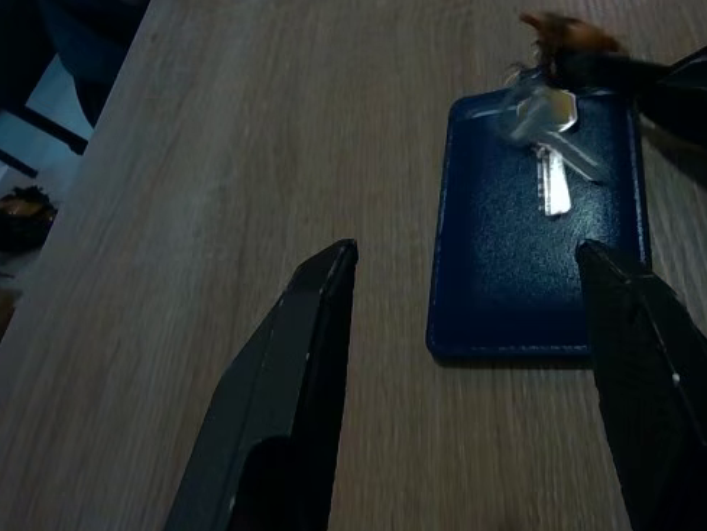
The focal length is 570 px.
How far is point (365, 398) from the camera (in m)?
0.199
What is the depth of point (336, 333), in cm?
8.7
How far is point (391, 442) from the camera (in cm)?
18.7
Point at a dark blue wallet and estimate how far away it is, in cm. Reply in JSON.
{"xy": [505, 285], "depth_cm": 19.4}
